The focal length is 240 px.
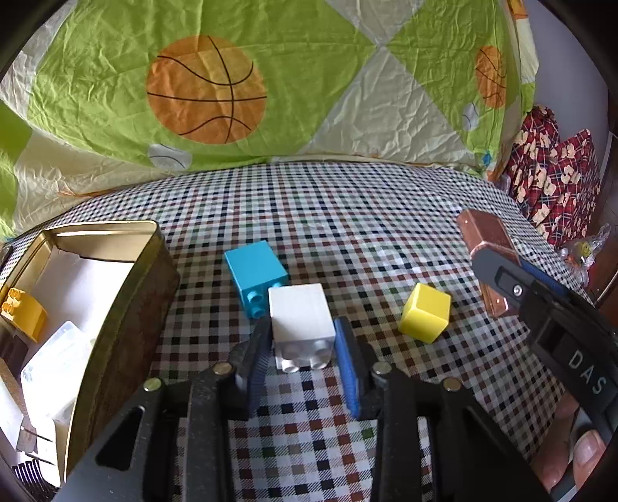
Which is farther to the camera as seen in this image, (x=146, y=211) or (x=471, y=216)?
(x=146, y=211)

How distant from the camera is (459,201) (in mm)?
312

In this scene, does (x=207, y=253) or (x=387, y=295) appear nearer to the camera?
(x=387, y=295)

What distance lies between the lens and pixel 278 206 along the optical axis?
0.258 meters

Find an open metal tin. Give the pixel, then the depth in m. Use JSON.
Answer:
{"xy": [128, 309], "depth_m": 0.103}

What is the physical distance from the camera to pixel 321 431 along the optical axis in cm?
10.6

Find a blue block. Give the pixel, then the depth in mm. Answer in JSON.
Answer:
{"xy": [255, 276], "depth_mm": 144}

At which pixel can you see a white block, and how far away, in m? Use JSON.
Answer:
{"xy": [301, 323], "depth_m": 0.121}

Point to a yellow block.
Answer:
(23,315)

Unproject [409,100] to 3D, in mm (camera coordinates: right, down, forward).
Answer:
(176, -267, 289)

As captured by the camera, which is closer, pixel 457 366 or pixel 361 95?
pixel 457 366

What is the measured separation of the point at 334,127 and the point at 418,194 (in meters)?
0.158

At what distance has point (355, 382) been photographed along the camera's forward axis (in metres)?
0.070

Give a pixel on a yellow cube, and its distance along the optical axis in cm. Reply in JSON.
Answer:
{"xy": [425, 317], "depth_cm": 13.3}

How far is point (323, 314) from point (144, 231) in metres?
0.142

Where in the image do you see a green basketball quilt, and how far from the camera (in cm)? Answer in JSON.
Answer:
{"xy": [270, 77], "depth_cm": 22.9}

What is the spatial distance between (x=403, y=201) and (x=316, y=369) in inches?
9.85

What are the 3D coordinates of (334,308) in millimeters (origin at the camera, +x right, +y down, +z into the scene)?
(23, 32, 167)

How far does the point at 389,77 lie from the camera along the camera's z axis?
0.256 metres

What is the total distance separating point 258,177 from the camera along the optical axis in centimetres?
31.1

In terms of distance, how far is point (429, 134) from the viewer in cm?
34.1

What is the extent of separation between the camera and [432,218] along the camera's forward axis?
0.880 ft

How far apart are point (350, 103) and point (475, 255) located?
0.287 metres
